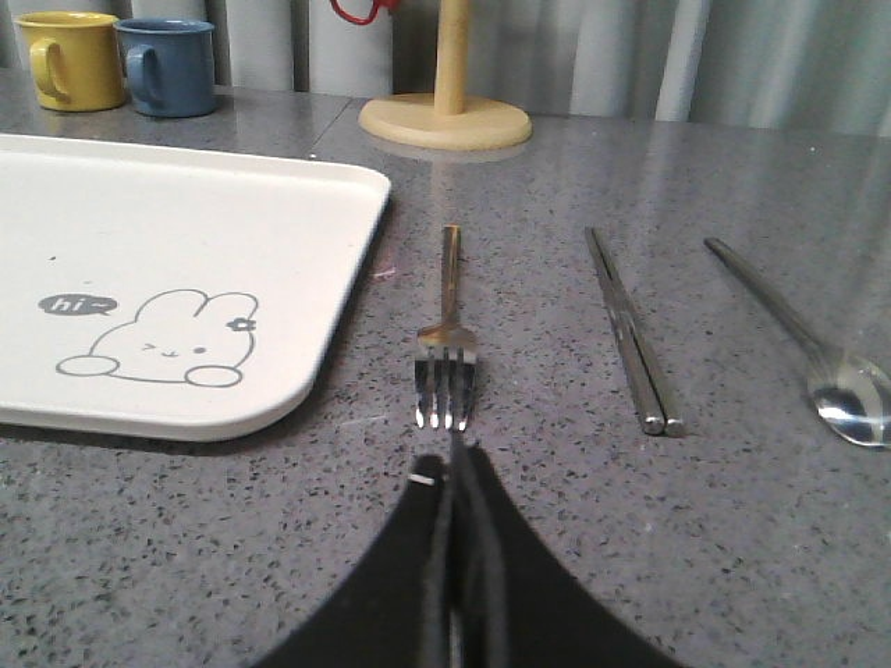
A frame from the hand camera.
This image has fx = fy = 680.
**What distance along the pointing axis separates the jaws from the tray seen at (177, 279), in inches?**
8.0

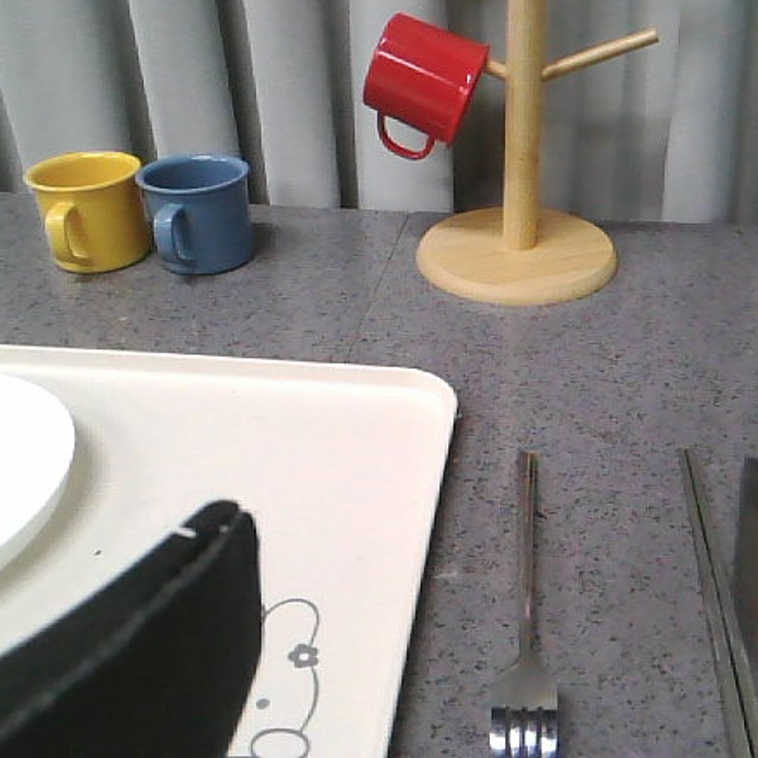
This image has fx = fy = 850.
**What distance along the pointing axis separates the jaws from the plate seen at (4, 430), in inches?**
11.6

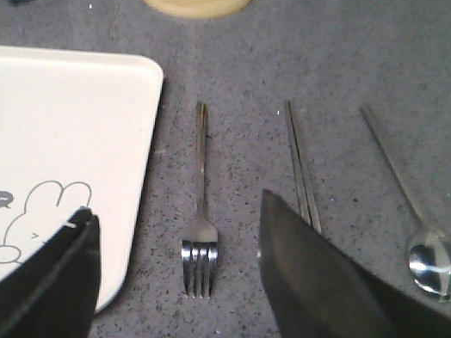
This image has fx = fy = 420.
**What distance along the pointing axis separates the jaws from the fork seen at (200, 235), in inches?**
5.9

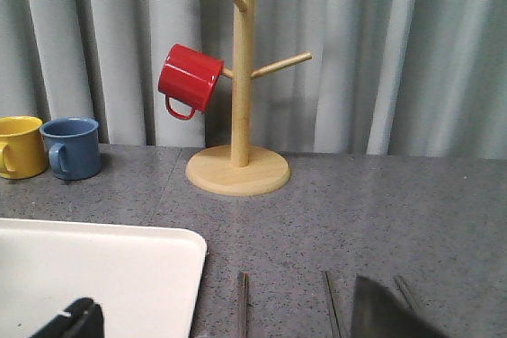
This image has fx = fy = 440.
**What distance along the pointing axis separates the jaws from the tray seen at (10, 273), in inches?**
11.0

